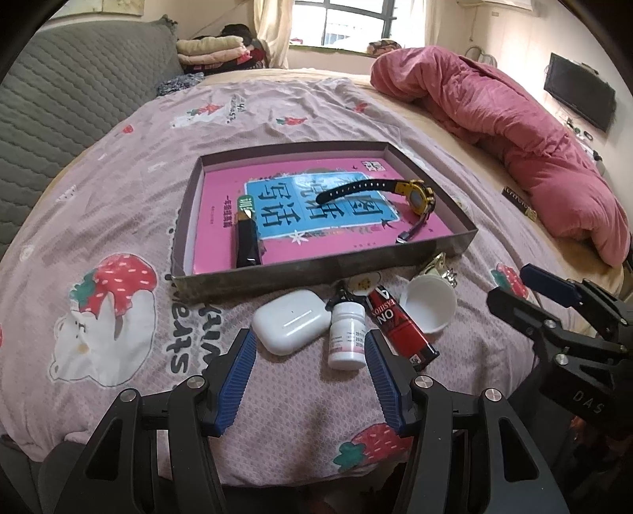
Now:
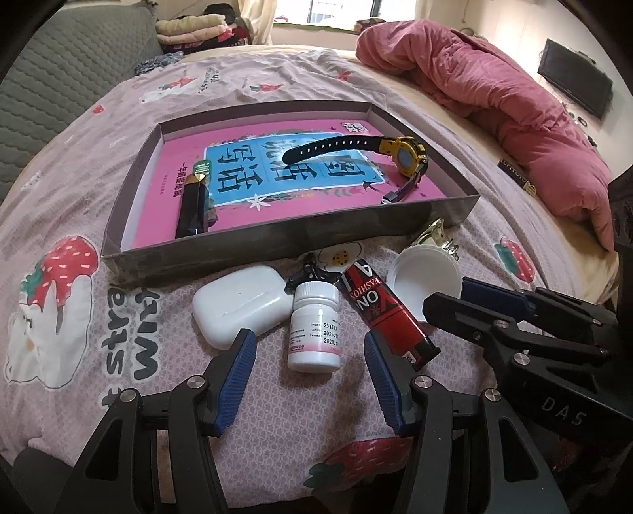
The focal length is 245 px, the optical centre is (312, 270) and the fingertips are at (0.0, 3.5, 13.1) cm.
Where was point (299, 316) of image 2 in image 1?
[337, 327]
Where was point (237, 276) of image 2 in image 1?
[287, 298]
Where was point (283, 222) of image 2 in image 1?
[321, 258]
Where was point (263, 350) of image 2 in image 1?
[307, 354]
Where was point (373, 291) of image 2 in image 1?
[389, 310]
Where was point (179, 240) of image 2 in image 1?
[240, 269]
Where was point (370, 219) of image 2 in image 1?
[387, 253]
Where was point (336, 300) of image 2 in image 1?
[363, 316]
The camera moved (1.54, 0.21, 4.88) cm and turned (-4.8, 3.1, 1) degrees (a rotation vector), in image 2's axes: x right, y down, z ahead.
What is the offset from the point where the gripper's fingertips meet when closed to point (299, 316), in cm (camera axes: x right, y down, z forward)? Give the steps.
Match in image 1: (337, 327)
Lens distortion: small
With the camera's turn undone = (337, 327) rotated by (4.8, -3.1, -1) degrees = (324, 305)
Disparity in x = 324 − 299 = 25 px
Pixels from centre = 324 − 312 = 12 px
Depth = (focal length × move right − pixels from centre × move ahead) / disparity = (245 × 1.54 − 12 × 4.88) / 25 = (377.3 − 58.56) / 25 = 318.74 / 25 = 12.7 cm
Right of the camera = (x − centre x) × depth / focal length = (299 − 312) × 12.7 / 245 = -0.7 cm
Down from the camera = (y − centre y) × depth / focal length = (316 − 270) × 12.7 / 245 = 2.4 cm
Offset = (right, down, depth) − fingertips = (-0.7, 2.4, 12.7) − (0.0, 3.5, 13.1) = (-0.7, -1.1, -0.4) cm
Between the fingers? maybe
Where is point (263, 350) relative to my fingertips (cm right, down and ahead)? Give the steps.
Match in image 1: (307, 354)
Lens distortion: too large to triangulate
Estimated depth ≈ 13.1 cm
Right of the camera ≈ -2.8 cm
Down from the camera ≈ 4.5 cm
Offset = (right, down, depth) − fingertips = (-2.8, 4.5, 13.1) − (0.0, 3.5, 13.1) = (-2.8, 1.0, 0.0) cm
Between the fingers? maybe
